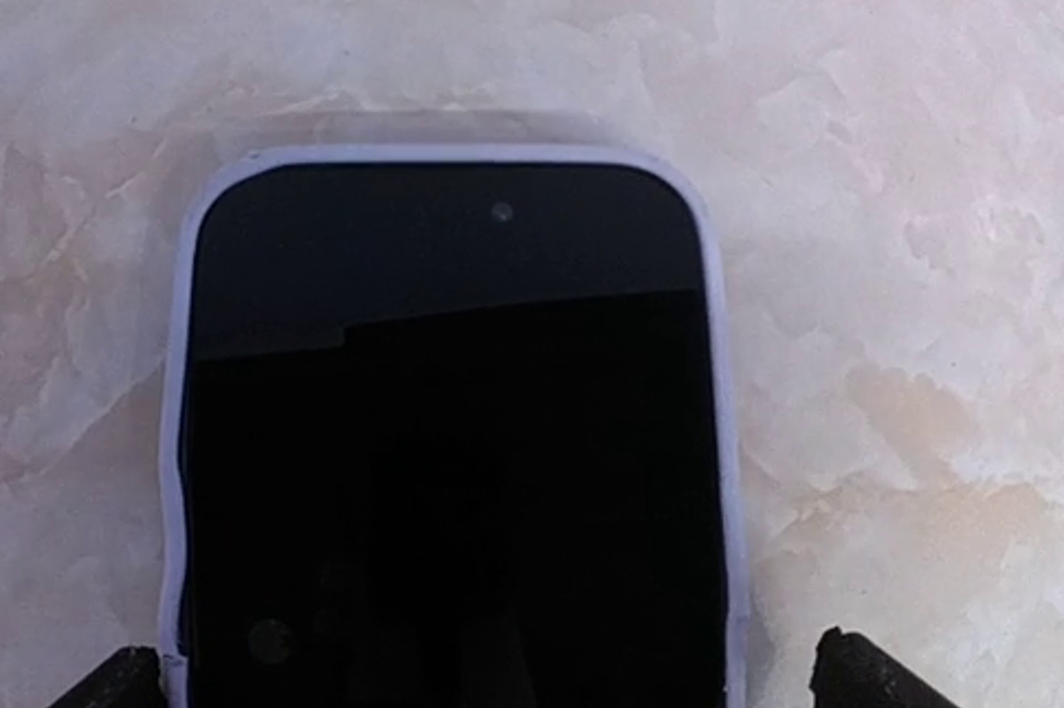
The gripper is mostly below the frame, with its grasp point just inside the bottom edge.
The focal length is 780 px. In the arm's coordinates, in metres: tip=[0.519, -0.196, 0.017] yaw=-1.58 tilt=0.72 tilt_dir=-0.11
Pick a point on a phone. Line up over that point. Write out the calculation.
Phone: at (456, 605)
Where the gripper would land: (489, 693)
Error right in the picture ≈ -0.004 m
Error up in the picture ≈ 0.013 m
Picture right, in the arm's axes = (cos(yaw), sin(yaw)) = (cos(-1.58), sin(-1.58)) = (-0.009, -1.000)
Picture up, in the arm's axes = (-sin(yaw), cos(yaw)) = (1.000, -0.009)
Move = error right · picture right + error up · picture up = -0.004 · (-0.009, -1.000) + 0.013 · (1.000, -0.009) = (0.013, 0.004) m
Goal = tip + move = (0.519, -0.196) + (0.013, 0.004) = (0.532, -0.192) m
Length of the move = √(0.013² + 0.004²) = 0.014 m
Lined up before moving (within 0.02 m)? 0.014 < 0.02, so yes
